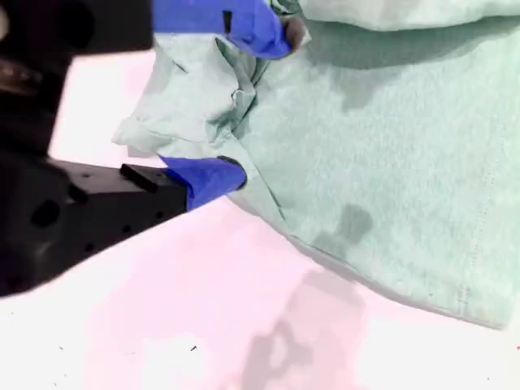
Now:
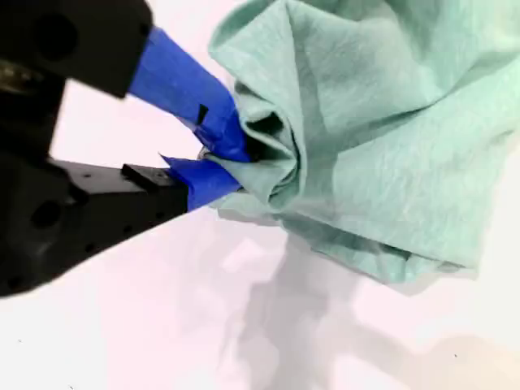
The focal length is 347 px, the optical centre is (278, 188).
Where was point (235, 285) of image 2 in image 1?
[219, 253]
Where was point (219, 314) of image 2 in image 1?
[202, 281]
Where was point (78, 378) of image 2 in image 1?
[59, 358]
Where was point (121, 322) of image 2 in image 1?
[111, 300]
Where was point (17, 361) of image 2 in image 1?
[3, 343]
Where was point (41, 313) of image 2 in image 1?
[36, 296]
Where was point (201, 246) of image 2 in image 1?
[195, 222]
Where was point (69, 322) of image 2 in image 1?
[61, 304]
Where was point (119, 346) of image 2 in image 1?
[104, 323]
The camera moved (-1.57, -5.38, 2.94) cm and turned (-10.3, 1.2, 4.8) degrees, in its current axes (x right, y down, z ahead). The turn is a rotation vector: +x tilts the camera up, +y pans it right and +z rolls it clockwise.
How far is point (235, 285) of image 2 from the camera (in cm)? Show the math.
In image 1: (219, 253)
Lens distortion: too large to triangulate
Depth by eye ≈ 20.5 cm
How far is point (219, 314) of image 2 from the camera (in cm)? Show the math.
In image 1: (202, 281)
Lens distortion: too large to triangulate
Depth by eye ≈ 21.2 cm
